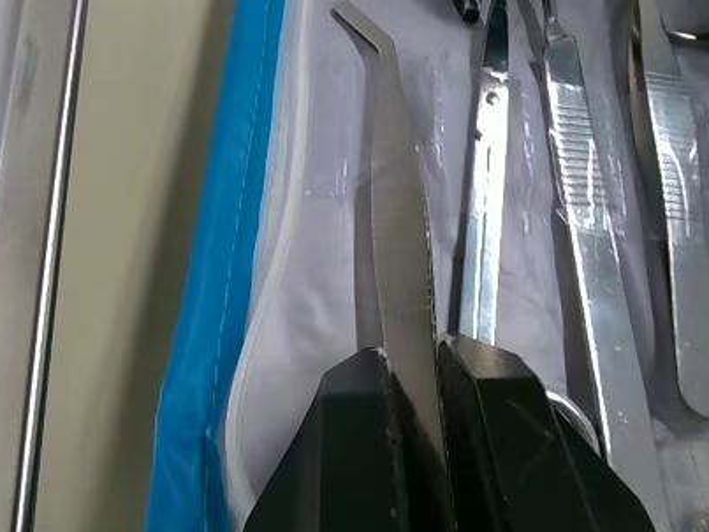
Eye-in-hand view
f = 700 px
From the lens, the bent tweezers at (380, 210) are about 11.6 cm away.
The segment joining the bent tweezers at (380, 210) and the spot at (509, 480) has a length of 6.0 cm.
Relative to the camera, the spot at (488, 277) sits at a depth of 12.1 cm.
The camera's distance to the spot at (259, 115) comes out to 12.6 cm.
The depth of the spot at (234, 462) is 9.3 cm.
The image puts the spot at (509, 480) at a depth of 6.5 cm.
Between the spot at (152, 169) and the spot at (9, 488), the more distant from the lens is the spot at (152, 169).
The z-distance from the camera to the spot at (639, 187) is 14.0 cm.
